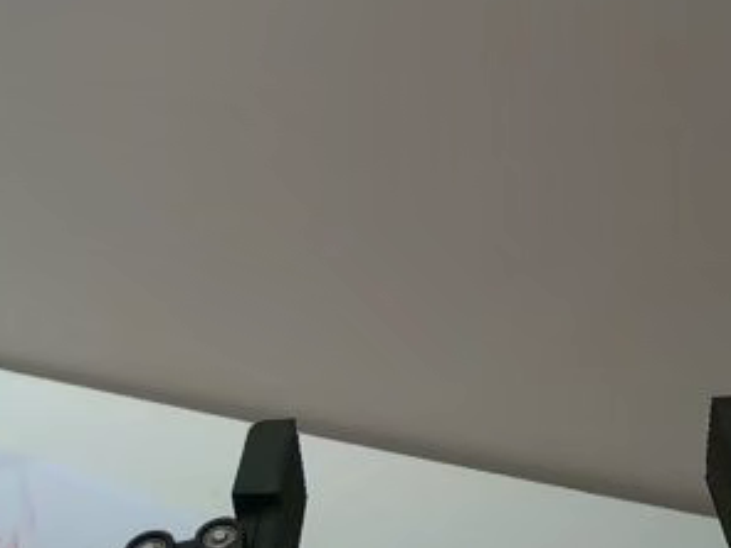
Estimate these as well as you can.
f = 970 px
<question>How far is the surface at (556, 492) from me, looking through this camera?
A: 48.7 cm
B: 75.5 cm</question>
<answer>A</answer>
<question>How far back from the lens is the surface at (369, 299)?
A: 85.3 cm
B: 49.9 cm
C: 29.3 cm</question>
<answer>B</answer>
<question>Please report the distance between the lens and the surface at (225, 102).
A: 22.8 cm
B: 10.7 cm
C: 103.3 cm
D: 48.5 cm</question>
<answer>D</answer>
<question>Which is further into the scene, the surface at (344, 132) or the surface at (255, 366)?
A: the surface at (255, 366)
B: the surface at (344, 132)</question>
<answer>A</answer>
<question>How far back from the lens is the surface at (149, 40)?
A: 28.3 cm
B: 84.0 cm
C: 144.9 cm
D: 48.7 cm</question>
<answer>D</answer>
